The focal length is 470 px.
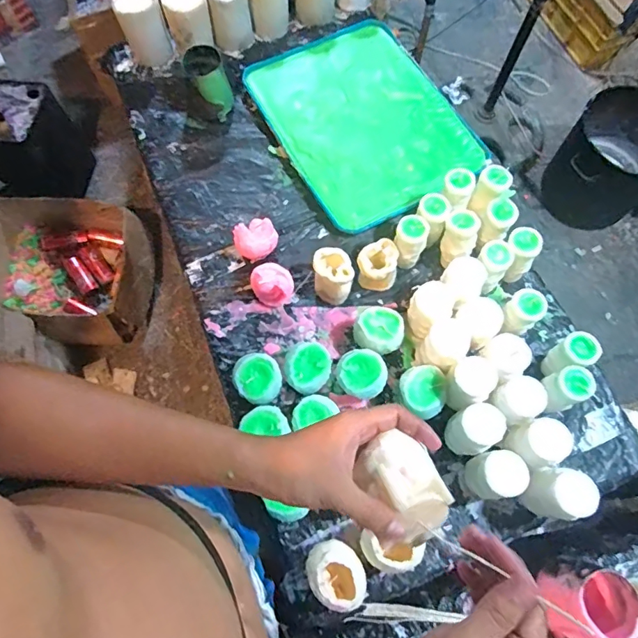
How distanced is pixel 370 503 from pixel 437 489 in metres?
0.063

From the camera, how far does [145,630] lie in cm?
28.6

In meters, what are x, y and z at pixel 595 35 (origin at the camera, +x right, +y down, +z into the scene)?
(1.085, -1.112, 1.820)

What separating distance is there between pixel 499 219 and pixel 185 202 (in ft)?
1.811

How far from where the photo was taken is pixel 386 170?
88.0cm

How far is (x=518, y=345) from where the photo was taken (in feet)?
2.192

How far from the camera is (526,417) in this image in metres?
0.650

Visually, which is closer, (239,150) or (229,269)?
(229,269)

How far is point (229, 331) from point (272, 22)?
694 millimetres

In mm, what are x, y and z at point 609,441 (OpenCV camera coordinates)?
(451, 191, 723)

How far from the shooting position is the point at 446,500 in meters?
0.373

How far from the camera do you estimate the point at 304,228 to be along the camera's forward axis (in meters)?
0.855

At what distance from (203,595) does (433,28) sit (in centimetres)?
214.8

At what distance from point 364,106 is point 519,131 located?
107.1 centimetres

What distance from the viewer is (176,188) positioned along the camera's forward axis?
0.873 m

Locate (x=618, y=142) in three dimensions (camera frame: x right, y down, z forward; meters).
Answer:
(1.006, -0.593, 1.557)

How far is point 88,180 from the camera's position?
5.448ft

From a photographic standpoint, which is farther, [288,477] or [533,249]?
[533,249]

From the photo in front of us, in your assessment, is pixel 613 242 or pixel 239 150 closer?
pixel 239 150

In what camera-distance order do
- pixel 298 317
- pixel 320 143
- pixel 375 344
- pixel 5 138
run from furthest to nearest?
pixel 5 138, pixel 320 143, pixel 298 317, pixel 375 344

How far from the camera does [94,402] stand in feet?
1.207

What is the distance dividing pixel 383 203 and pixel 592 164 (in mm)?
966

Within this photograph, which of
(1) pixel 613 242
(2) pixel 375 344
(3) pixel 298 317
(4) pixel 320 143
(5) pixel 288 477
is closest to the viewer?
(5) pixel 288 477
